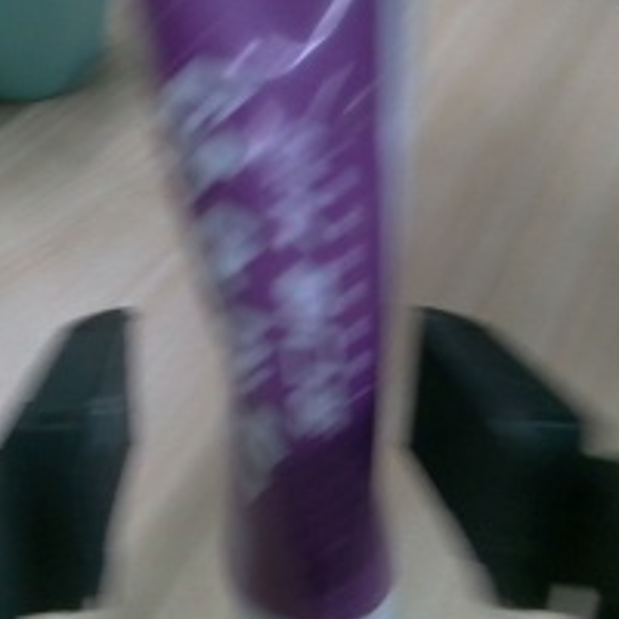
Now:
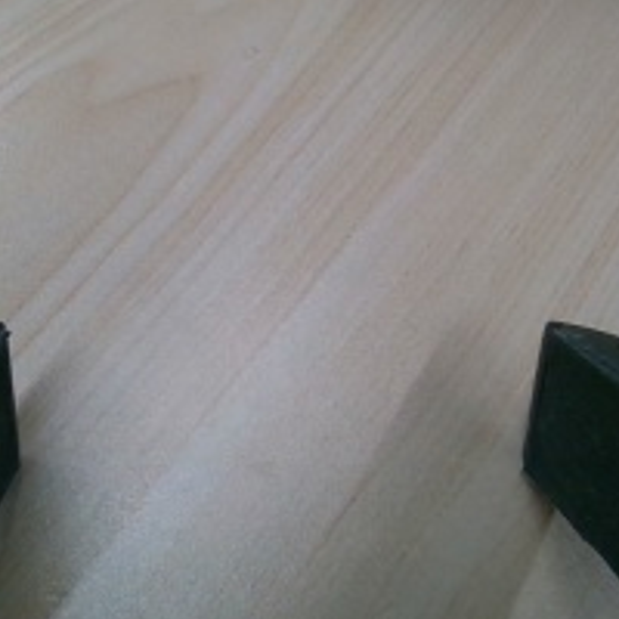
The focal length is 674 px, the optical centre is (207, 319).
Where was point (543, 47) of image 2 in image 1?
[197, 461]
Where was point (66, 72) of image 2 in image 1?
out of view
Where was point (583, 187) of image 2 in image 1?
[198, 614]
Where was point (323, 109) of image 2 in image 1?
hidden
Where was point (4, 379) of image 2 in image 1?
on the gripper
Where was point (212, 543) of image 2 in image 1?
out of view
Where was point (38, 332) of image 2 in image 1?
out of view
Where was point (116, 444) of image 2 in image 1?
out of view
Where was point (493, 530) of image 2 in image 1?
out of view
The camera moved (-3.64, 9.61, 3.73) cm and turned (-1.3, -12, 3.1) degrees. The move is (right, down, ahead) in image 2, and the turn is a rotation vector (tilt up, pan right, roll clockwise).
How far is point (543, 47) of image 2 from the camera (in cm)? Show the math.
Same point in image 1: (197, 461)
Lens distortion: small
Corrected for the turn = (197, 461) rotated by (1.3, 12, -3.1) degrees = (347, 444)
Disparity in y = 444 - 47 = 397 px
Pixels from centre = 444 - 319 = 125 px
Depth = (focal length × move down - pixels from centre × move ahead) / disparity = (674 × 9.61 - 125 × 3.73) / 397 = (6477.14 - 466.25) / 397 = 6010.89 / 397 = 15.1 cm
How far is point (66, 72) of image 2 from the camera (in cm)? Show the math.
Same point in image 1: out of view, so can't triangulate
Depth by eye ≈ 14.5 cm
